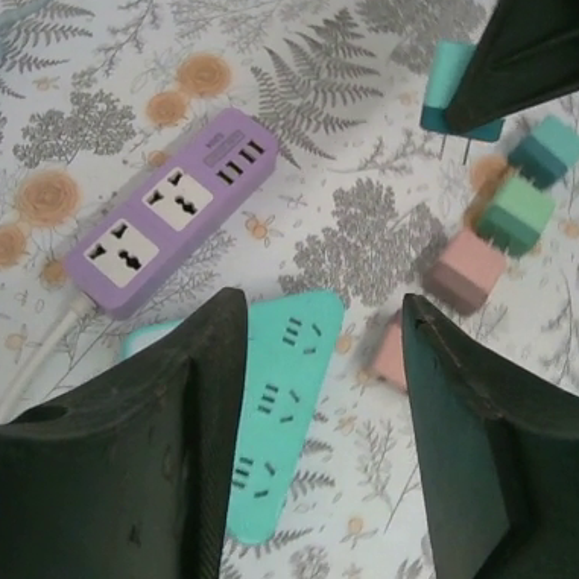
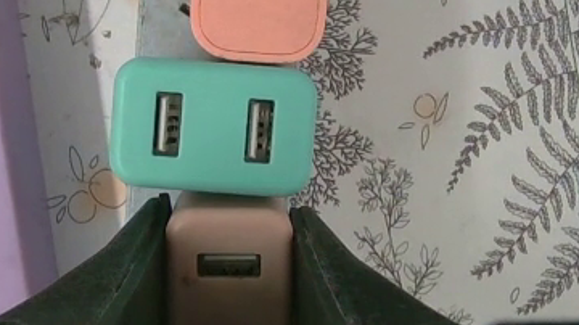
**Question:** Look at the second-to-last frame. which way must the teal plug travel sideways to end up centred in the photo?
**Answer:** left

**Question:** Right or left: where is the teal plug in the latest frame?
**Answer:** left

